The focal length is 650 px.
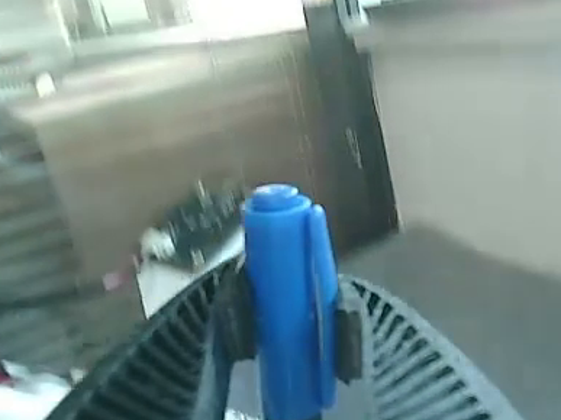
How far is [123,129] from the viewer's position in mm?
673

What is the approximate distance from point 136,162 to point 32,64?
0.444ft

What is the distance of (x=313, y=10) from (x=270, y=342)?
2.144ft

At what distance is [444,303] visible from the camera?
2.125ft

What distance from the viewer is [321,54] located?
2.430ft

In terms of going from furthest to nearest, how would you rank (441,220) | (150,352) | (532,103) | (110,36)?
(441,220), (110,36), (532,103), (150,352)

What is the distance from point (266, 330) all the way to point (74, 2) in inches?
23.23

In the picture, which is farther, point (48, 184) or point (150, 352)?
point (48, 184)

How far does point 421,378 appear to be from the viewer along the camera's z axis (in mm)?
95

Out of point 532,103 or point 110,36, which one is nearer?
point 532,103

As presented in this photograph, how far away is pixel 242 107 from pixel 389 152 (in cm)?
18.5

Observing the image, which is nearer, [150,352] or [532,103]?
[150,352]

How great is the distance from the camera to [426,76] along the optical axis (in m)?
0.66

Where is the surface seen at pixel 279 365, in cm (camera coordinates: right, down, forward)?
(0.0, 2.9, 12.6)

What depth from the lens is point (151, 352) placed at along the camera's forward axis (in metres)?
0.10

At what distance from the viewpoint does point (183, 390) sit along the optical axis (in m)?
0.10

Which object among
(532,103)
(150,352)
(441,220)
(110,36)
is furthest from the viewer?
(441,220)

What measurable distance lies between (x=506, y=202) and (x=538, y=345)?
148mm

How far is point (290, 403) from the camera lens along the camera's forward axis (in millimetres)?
128

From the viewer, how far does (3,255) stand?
0.66m

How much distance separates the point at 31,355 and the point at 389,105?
45.3cm

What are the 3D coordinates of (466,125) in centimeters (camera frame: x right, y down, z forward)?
(18.5, -8.4, 63.6)

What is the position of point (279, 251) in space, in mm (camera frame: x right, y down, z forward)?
(0, 7, 119)
